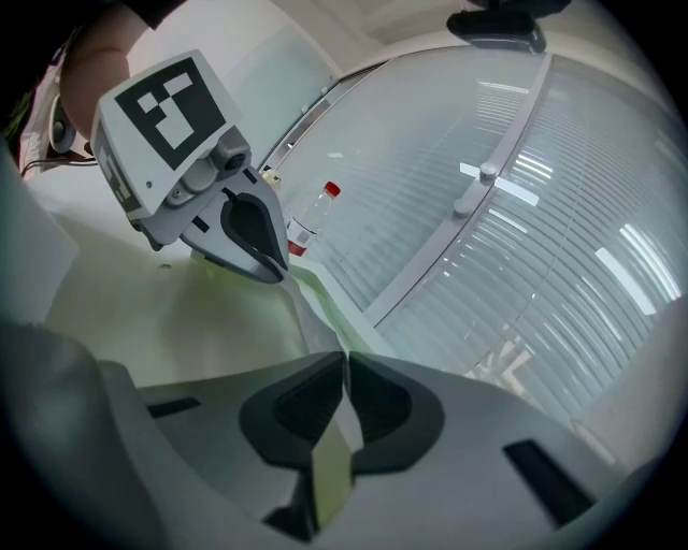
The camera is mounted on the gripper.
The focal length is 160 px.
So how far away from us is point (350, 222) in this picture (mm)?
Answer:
400 millimeters
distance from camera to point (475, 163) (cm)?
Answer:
23 centimeters
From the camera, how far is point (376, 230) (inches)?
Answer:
14 inches
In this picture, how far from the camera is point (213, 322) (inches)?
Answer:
6 inches
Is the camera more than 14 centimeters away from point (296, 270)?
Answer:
yes
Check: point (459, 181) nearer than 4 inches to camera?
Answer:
no
